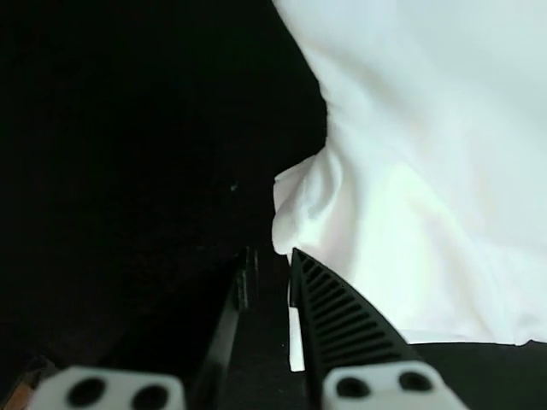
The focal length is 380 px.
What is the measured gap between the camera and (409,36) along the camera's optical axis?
11.8 cm

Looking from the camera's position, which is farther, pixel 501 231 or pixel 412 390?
pixel 501 231

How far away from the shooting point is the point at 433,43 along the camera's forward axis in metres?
0.119

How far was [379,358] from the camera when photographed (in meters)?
0.085

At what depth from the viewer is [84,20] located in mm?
121

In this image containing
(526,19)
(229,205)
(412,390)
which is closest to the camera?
(412,390)

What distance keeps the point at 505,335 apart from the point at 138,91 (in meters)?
0.190

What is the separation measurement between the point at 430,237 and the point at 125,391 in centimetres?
12.1

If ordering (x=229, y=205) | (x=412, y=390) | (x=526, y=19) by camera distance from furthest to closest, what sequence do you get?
(x=229, y=205) > (x=526, y=19) > (x=412, y=390)

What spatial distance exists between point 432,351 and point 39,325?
20.5cm

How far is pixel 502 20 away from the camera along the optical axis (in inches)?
4.47

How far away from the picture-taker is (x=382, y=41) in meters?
0.119

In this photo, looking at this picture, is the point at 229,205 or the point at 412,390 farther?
the point at 229,205

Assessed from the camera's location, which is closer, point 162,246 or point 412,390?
point 412,390

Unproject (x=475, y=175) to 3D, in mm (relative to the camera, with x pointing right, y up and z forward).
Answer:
(69, 11, 142)

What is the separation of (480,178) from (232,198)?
94mm

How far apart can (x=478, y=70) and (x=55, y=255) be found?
186 millimetres

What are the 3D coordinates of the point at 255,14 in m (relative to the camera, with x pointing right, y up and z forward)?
(-0.009, 0.058, 0.117)

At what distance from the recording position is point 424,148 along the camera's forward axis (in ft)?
0.450

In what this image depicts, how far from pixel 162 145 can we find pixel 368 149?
7.5 cm

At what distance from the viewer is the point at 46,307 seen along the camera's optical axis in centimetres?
19.6

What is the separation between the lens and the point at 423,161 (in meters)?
0.140

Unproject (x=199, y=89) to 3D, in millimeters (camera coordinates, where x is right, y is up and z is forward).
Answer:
(-29, 39, 130)
